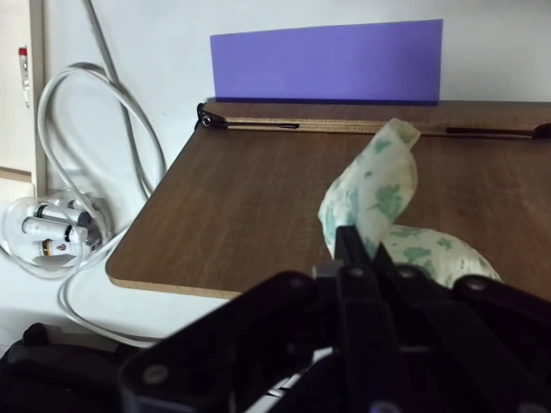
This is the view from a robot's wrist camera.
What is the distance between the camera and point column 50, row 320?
about 703 mm
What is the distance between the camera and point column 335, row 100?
about 495 mm
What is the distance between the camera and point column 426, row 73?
about 464 mm
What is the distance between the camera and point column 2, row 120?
about 588 mm
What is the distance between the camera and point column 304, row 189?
about 392 mm
